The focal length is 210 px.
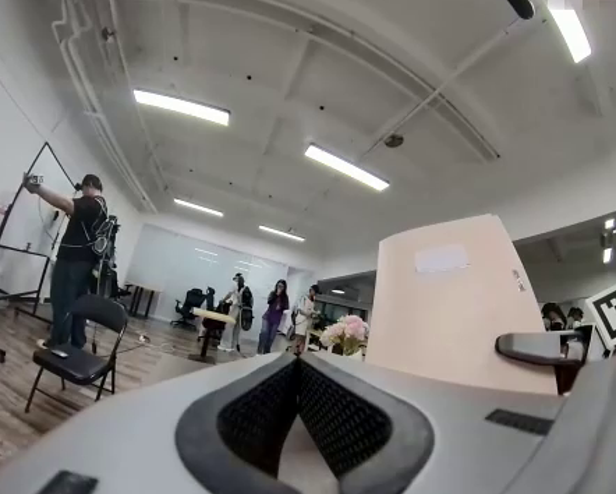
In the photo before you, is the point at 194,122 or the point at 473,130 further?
the point at 194,122

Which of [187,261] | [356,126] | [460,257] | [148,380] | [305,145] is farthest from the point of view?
[187,261]

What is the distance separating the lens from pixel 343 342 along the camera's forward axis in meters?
0.632

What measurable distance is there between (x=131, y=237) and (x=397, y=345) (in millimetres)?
6448

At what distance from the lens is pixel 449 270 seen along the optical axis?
0.314m

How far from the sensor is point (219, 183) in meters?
5.107

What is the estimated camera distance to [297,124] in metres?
3.026

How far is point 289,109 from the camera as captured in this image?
9.081ft

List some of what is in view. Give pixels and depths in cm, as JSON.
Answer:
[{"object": "folder", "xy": [456, 299], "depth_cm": 27.4}]

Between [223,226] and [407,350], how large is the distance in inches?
236.53

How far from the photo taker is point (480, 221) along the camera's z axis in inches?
13.25

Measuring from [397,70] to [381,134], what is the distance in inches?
44.53

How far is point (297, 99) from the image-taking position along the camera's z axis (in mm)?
2588

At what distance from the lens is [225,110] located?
1984 mm

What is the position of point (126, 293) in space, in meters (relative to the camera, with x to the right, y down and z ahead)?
(-4.142, 1.093, 3.812)

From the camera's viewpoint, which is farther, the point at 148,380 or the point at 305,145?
the point at 305,145

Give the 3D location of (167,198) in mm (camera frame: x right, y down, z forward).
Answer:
(-3989, -1375, 5215)

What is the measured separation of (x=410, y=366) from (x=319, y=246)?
6379mm
